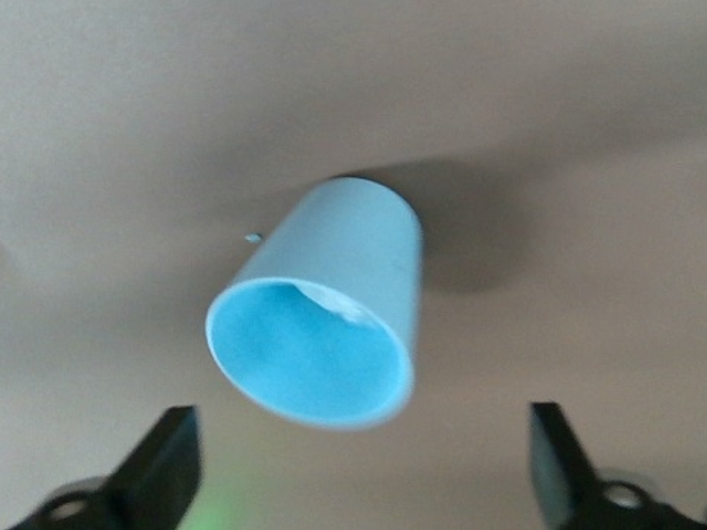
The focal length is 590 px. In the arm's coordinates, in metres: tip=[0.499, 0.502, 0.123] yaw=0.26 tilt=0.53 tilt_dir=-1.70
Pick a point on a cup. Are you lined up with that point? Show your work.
Cup: at (313, 326)
Where the gripper would land: (399, 311)
Gap right in the picture ~ -0.046 m
Gap up in the picture ~ -0.050 m
Picture right, in the arm's axes = (cos(yaw), sin(yaw)) = (cos(0.26), sin(0.26)) = (0.966, 0.257)
Picture up, in the arm's axes = (-sin(yaw), cos(yaw)) = (-0.257, 0.966)
Move = gap right * picture right + gap up * picture up = -0.046 * (0.966, 0.257) + (-0.050) * (-0.257, 0.966) = (-0.032, -0.060) m
Target = tip + move = (0.499, 0.502) + (-0.032, -0.060) = (0.467, 0.442) m
Length of the move = sqrt((-0.032)**2 + (-0.060)**2) = 0.068 m
Lined up (within 0.02 m)? 0.068 >= 0.02, so no
